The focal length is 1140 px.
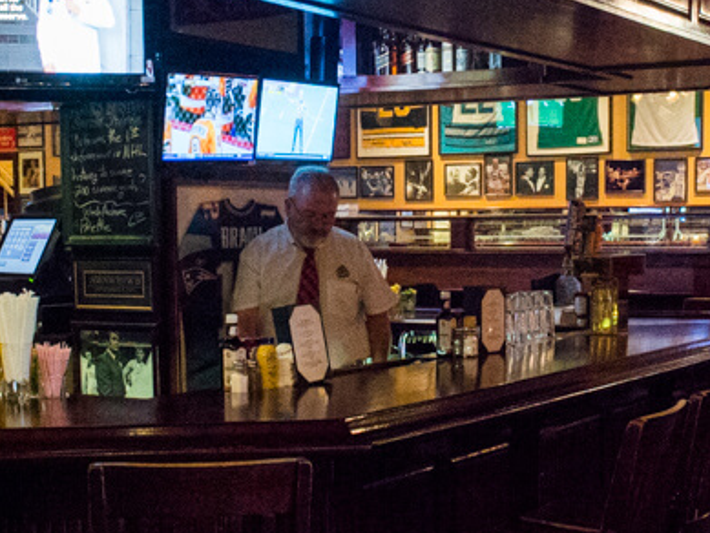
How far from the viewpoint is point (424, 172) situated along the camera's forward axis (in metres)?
12.8

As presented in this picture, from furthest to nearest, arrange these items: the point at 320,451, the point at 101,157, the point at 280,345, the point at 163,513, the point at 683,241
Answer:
the point at 683,241, the point at 101,157, the point at 280,345, the point at 320,451, the point at 163,513

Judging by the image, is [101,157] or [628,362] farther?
[101,157]

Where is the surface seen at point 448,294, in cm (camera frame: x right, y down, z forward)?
(31, 9, 374)

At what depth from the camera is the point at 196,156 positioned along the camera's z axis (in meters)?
5.01

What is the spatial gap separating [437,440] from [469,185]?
9773mm

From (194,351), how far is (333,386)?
234 cm

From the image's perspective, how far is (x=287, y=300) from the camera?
4728 millimetres

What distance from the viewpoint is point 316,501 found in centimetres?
263

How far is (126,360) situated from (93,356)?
20 cm

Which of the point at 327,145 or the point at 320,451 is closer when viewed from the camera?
the point at 320,451

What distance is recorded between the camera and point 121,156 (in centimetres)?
527

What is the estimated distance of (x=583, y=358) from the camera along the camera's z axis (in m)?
3.72

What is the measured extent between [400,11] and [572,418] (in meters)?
1.46

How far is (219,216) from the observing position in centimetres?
543

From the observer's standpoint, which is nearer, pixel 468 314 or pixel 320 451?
pixel 320 451

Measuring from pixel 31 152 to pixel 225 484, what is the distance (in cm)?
1196

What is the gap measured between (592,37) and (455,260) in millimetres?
5467

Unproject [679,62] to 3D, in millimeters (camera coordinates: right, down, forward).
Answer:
(1462, -919, 5020)

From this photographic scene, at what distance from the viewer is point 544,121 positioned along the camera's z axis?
469 inches

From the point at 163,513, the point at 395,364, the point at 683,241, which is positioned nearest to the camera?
the point at 163,513

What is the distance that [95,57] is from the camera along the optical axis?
4.82 m

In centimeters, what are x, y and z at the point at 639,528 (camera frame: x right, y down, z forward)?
(64, 60, 255)
